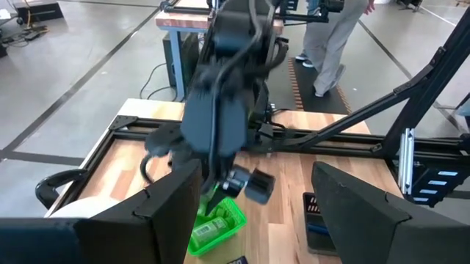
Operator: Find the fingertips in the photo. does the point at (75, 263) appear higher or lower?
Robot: Lower
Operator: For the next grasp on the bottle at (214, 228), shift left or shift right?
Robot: Left
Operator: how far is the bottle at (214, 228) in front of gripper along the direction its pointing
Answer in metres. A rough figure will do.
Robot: 0.25 metres
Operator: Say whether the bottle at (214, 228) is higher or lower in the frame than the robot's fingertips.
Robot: Lower
